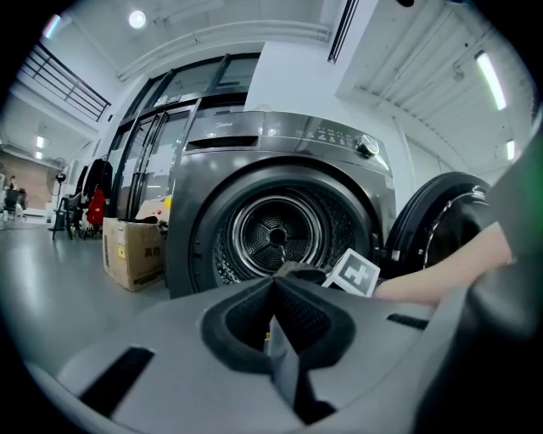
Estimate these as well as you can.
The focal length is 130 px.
Question: Is pixel (x=234, y=235) nearer to the point the photo was taken from than pixel (x=221, y=223)?
Answer: nope

Question: Say whether pixel (x=209, y=233) sits closer to the lens than pixel (x=327, y=229) does.
Answer: yep

Question: Give me the range from the camera to pixel (x=268, y=121). (Unit: metres)
Answer: 0.27m

Question: What distance separates pixel (x=221, y=223) from pixel (x=209, y=233), in metres?
Answer: 0.03m

Question: What is the depth value of pixel (x=357, y=258), in metres?
Answer: 0.18m

Question: Taking depth into account, what's the distance between pixel (x=327, y=229) and pixel (x=357, y=258), in metres?
Answer: 0.54m

Question: What distance is pixel (x=196, y=225) from the camera at, in metres?
Answer: 0.25m

Question: how far is pixel (x=196, y=225) from pixel (x=234, y=235) in real life
(Unit: metres)
Answer: 0.46m

